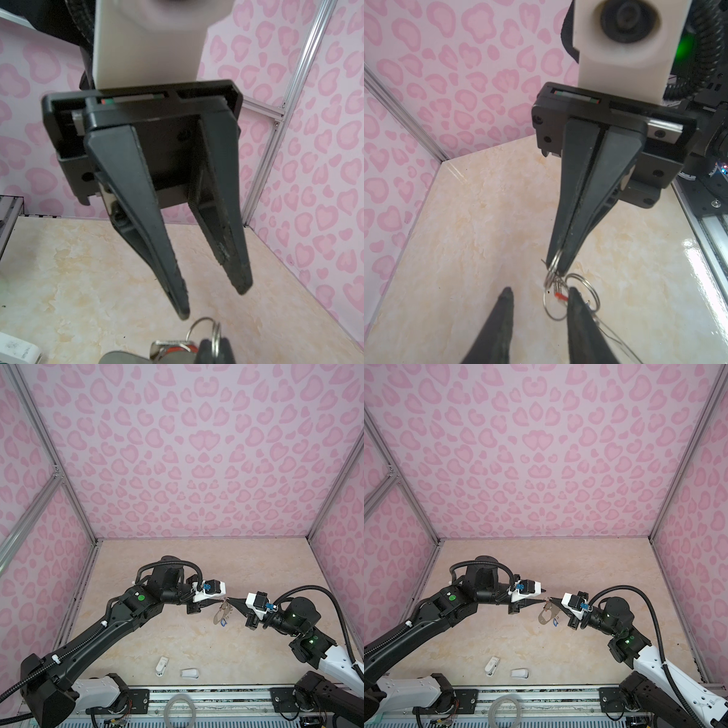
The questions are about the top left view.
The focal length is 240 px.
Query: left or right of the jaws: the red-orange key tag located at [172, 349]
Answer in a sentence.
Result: It's left for the red-orange key tag located at [172, 349].
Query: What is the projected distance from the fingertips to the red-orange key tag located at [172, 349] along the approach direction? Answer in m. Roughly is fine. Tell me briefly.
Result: 0.01 m from the fingertips.
